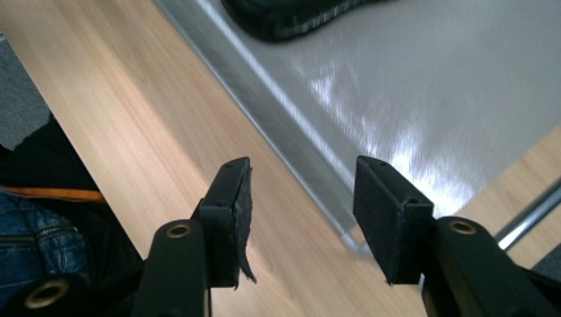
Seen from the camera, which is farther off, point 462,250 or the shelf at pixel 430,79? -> It would be the shelf at pixel 430,79.
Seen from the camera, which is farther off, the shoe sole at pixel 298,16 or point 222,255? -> It would be the shoe sole at pixel 298,16.
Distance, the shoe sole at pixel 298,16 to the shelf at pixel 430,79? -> Somewhere around 19.7cm.
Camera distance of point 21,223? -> It's 36.5cm away.
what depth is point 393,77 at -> 38.5cm from the camera.
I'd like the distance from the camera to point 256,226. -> Roughly 35.2cm from the viewpoint.
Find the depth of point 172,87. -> Roughly 39.2cm.
